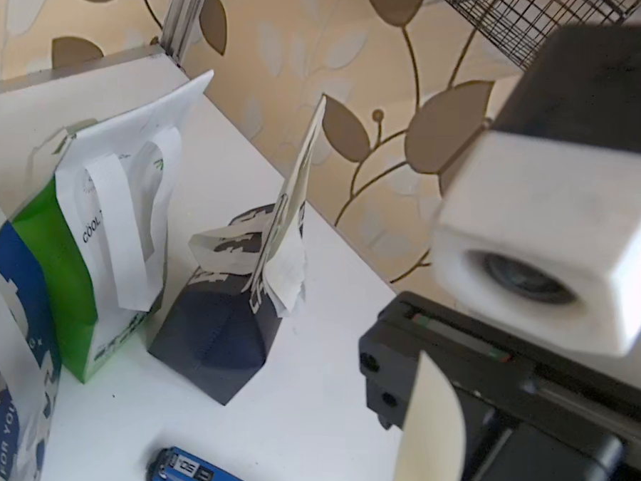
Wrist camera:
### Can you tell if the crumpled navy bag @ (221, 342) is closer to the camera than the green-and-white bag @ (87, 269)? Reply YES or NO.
NO

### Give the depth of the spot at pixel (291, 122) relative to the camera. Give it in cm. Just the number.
81.8

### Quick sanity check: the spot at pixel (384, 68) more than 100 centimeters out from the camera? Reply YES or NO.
NO

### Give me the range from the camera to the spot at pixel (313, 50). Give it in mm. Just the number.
764

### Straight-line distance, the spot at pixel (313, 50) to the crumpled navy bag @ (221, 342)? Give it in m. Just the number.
0.493

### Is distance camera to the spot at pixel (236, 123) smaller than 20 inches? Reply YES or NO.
NO

